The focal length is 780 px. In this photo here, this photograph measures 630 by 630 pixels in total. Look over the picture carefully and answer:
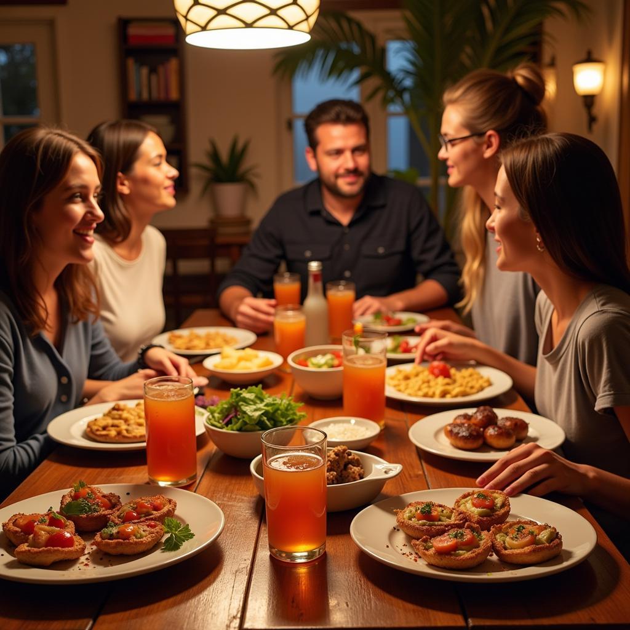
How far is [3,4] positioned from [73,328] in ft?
14.9

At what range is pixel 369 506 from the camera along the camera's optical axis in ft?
4.00

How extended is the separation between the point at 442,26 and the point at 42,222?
3.18m

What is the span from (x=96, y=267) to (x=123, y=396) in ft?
2.55

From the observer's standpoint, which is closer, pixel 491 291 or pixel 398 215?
pixel 491 291

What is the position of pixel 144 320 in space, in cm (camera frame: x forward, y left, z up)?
(288, 63, -2)

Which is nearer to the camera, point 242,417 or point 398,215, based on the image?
point 242,417

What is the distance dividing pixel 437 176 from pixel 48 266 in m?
3.16

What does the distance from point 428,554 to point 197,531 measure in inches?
13.6

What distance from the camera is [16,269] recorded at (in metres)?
1.90

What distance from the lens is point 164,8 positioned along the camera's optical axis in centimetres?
575

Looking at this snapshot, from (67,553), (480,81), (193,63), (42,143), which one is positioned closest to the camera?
(67,553)

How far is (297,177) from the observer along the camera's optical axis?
6164 mm

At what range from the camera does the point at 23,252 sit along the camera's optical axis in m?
1.91

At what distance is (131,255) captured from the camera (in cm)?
290

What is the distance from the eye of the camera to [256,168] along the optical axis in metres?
6.07

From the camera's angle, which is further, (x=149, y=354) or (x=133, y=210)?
(x=133, y=210)

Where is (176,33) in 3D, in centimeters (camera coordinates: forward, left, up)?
(567, 101, 204)

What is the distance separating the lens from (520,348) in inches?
94.9

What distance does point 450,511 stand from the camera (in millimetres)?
1170

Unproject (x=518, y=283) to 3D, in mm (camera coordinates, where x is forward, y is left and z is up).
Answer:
(2387, -621, 97)

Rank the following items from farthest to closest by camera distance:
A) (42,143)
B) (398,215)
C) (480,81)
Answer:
(398,215) > (480,81) > (42,143)

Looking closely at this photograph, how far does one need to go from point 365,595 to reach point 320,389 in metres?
0.87
